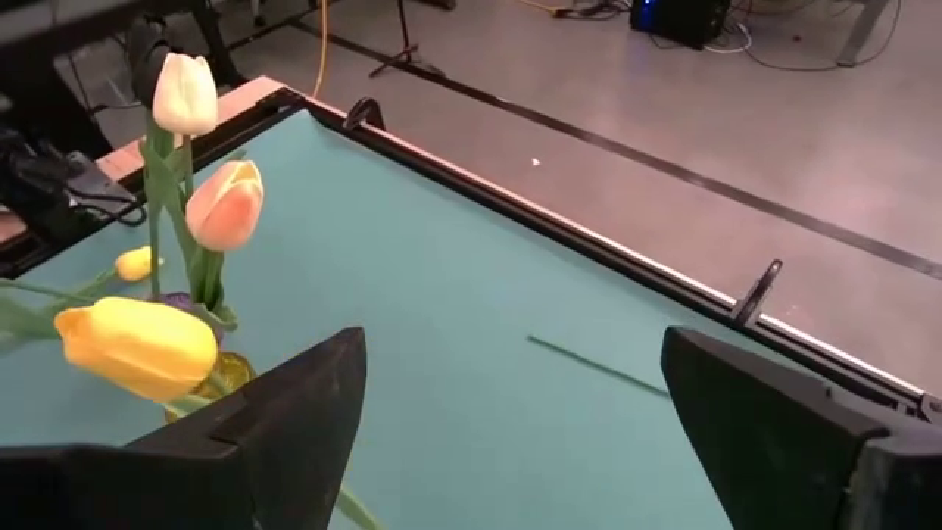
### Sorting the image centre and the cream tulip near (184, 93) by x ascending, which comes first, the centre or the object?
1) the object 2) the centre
1

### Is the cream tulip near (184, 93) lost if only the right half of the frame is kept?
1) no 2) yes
2

